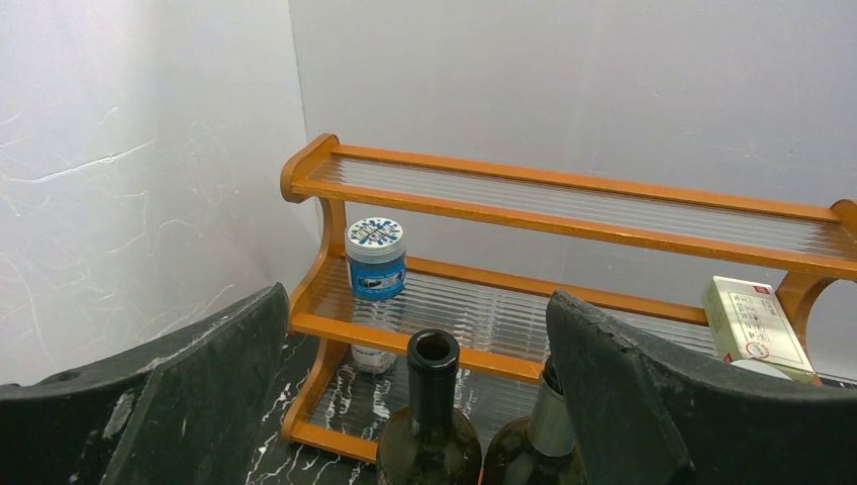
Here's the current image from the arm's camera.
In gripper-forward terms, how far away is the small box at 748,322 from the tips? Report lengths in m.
Approximately 0.121 m.
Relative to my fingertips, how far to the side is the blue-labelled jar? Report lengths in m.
Roughly 0.044 m left.
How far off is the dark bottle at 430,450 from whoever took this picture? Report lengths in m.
About 0.273 m.
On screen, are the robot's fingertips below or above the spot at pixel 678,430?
In the photo, the robot's fingertips are above the spot at pixel 678,430.
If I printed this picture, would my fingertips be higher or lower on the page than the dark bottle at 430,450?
In the picture, the fingertips appear higher than the dark bottle at 430,450.
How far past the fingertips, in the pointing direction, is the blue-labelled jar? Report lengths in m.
Roughly 0.221 m.
